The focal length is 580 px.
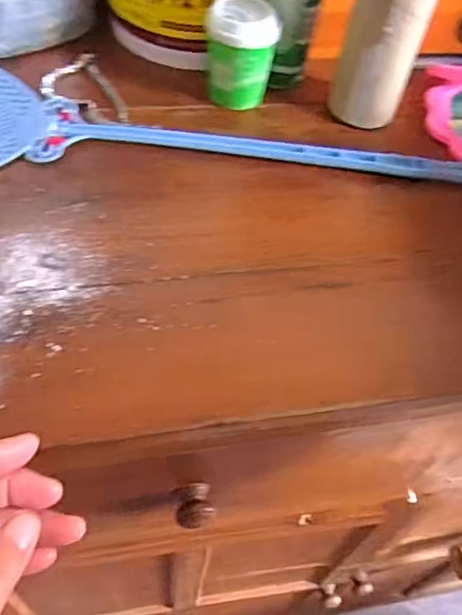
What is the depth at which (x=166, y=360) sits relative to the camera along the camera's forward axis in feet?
1.19

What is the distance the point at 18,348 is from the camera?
35.0 centimetres

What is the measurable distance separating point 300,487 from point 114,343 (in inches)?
9.03

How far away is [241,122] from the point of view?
1.652 feet

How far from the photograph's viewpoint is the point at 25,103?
0.48 meters

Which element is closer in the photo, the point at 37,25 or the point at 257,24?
the point at 257,24

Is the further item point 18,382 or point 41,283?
point 41,283

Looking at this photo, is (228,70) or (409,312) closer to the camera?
(409,312)

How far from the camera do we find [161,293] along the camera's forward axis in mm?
386

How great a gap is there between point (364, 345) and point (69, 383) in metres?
0.19

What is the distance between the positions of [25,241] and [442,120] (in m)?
0.37

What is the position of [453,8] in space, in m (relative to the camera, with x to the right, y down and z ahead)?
(0.211, -0.285, 0.560)

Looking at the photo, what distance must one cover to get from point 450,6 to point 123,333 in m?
0.45

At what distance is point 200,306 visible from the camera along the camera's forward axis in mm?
385

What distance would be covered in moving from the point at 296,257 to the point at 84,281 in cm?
14.7

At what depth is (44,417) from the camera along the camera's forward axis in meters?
0.33

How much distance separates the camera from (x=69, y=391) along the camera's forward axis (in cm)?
33.9

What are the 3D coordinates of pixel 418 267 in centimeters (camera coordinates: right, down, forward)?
(13.4, -2.9, 42.1)

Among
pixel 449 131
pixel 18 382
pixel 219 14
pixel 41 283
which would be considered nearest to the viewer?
pixel 18 382

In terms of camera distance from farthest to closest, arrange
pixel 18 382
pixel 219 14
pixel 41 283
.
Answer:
pixel 219 14, pixel 41 283, pixel 18 382

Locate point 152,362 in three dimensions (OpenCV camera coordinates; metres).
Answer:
(-0.048, 0.034, 0.359)

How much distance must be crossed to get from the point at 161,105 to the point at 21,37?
136 millimetres

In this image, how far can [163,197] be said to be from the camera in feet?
1.44
